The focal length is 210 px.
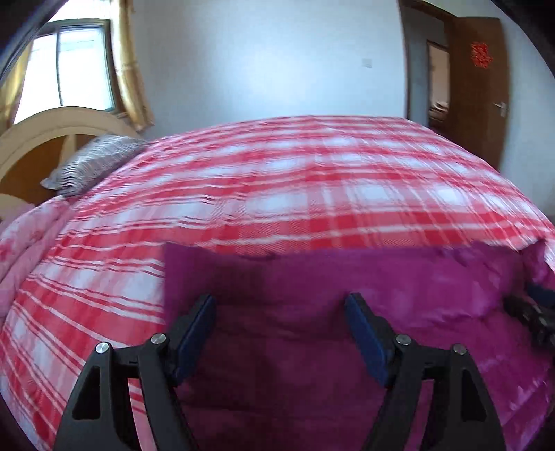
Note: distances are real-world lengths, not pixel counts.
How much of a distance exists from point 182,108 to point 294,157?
1.765 m

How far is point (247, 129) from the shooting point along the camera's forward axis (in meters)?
0.815

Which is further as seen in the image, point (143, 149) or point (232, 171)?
point (143, 149)

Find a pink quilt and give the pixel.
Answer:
[24,239]

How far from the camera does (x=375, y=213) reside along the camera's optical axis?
289 mm

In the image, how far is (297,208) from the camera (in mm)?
318

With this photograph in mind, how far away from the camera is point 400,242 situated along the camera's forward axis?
24.1 cm

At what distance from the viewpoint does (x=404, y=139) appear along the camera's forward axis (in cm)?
58.9

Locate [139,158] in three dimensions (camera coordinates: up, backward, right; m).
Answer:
(0.358, -0.763, -0.637)

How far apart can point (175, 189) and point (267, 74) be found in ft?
5.234

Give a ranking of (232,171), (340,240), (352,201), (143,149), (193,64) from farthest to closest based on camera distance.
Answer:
1. (193,64)
2. (143,149)
3. (232,171)
4. (352,201)
5. (340,240)

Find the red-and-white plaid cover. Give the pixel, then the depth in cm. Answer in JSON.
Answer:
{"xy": [278, 180], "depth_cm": 39.6}

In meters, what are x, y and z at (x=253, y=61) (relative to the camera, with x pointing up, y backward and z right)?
(1.477, -1.319, -0.226)

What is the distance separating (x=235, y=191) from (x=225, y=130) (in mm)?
638

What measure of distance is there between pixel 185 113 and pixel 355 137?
1727mm

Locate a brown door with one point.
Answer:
[479,86]

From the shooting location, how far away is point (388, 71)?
126.4cm

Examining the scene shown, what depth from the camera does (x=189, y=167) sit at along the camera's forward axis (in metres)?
0.524

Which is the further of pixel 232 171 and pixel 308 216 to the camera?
pixel 232 171

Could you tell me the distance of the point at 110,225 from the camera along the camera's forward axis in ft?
1.141

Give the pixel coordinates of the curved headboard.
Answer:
(51, 128)
